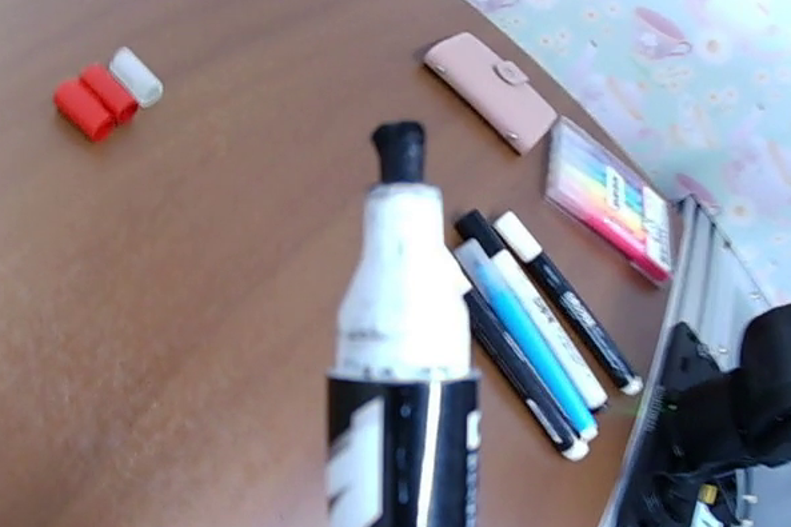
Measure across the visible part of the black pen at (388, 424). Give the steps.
Actual span ≈ 1.4 cm
Edge pixels: (327, 424), (478, 424)
Span in the image = 478 - 327 = 151 px
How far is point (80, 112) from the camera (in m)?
0.222
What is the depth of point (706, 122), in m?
0.493
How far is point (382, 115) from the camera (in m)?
0.341
